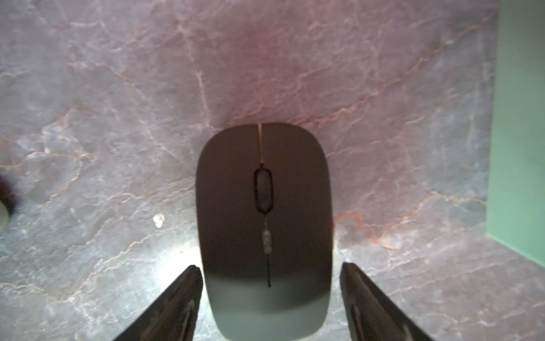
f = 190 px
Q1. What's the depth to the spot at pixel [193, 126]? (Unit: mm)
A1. About 89 mm.

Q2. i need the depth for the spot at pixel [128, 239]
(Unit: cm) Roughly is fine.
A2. 10 cm, roughly.

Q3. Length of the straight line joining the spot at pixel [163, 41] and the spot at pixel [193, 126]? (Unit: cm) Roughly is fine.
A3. ~3 cm

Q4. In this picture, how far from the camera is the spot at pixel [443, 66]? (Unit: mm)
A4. Roughly 87 mm from the viewpoint.

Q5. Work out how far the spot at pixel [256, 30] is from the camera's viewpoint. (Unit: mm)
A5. Somewhere near 82 mm.

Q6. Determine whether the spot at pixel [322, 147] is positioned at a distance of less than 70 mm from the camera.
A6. no

